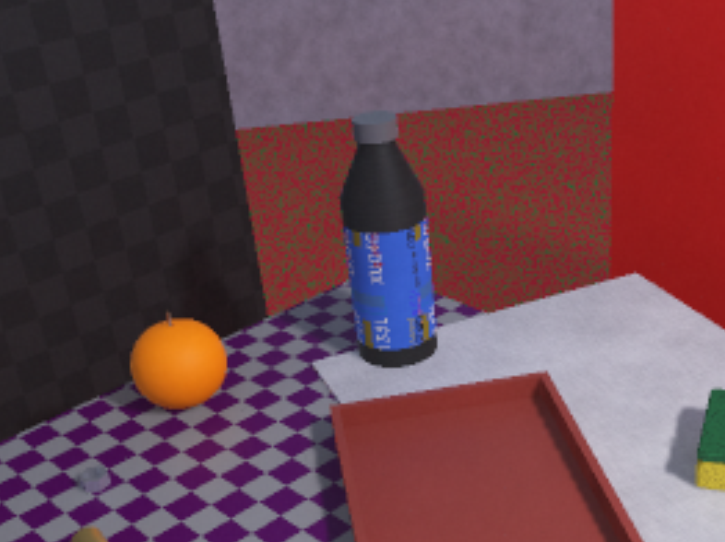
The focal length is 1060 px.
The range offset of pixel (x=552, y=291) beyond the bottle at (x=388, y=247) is 58 inches.
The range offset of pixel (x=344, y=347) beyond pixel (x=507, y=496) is 8 inches.
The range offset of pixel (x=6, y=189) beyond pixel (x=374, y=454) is 10 inches.
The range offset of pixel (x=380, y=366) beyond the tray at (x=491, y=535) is 7 inches.
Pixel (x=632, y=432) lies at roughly 26 inches from the camera.
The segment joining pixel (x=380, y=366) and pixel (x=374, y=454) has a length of 5 inches.
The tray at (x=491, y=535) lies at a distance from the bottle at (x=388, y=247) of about 9 inches.
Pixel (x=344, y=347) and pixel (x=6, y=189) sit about 12 inches from each other.
